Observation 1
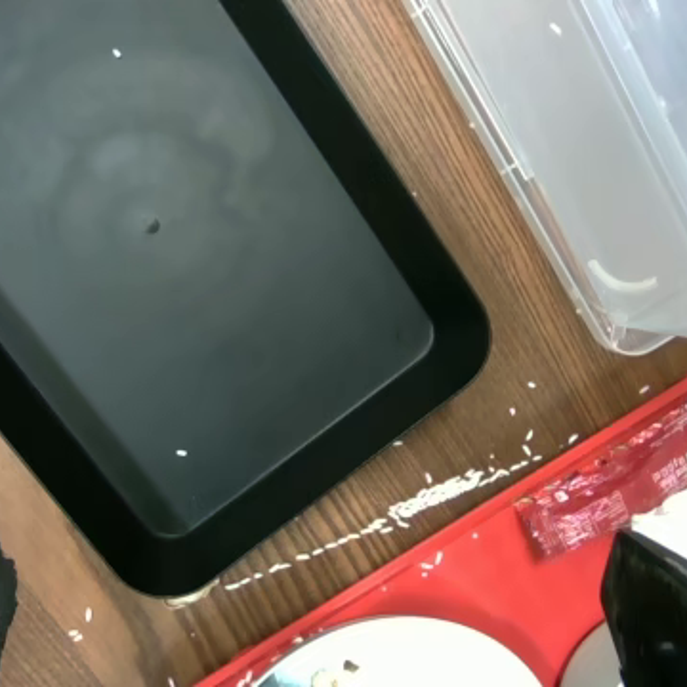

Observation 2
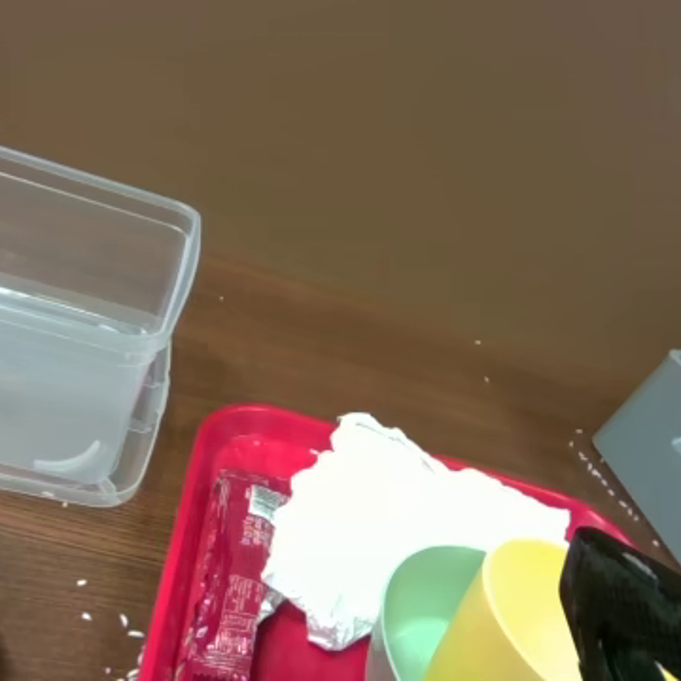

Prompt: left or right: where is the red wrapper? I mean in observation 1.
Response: right

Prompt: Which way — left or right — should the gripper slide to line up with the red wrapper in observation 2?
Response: left

